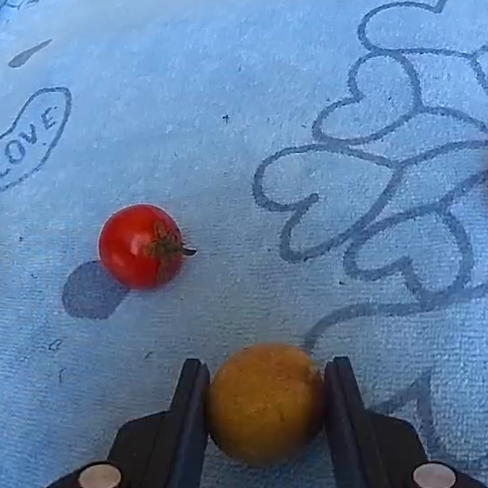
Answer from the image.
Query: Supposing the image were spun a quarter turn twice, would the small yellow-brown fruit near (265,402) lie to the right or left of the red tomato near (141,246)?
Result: left
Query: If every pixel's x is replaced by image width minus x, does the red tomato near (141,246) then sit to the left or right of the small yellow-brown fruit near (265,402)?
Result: right
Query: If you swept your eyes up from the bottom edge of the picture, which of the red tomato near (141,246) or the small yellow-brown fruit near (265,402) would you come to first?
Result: the small yellow-brown fruit
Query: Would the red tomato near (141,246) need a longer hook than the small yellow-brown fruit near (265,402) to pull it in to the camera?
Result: yes
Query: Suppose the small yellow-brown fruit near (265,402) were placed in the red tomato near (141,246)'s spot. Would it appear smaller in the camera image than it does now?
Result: yes
